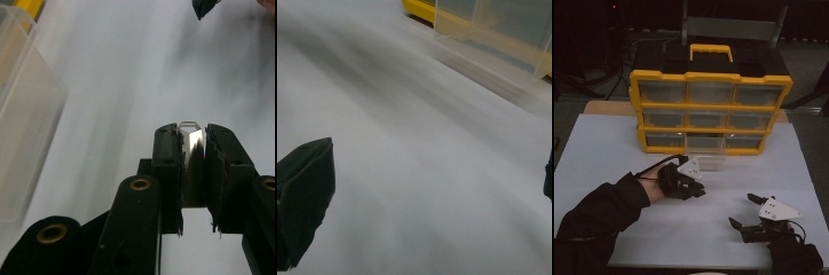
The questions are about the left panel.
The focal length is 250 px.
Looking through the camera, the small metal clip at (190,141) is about 9 cm away.
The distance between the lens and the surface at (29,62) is 18 cm.
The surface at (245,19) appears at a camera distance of 25 cm.
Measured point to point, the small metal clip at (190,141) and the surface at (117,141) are 13 cm apart.
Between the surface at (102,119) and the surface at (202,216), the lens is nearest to the surface at (202,216).
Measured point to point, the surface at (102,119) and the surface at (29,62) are 8 cm apart.
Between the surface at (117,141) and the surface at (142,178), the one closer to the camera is the surface at (142,178).
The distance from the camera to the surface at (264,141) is 20 cm.
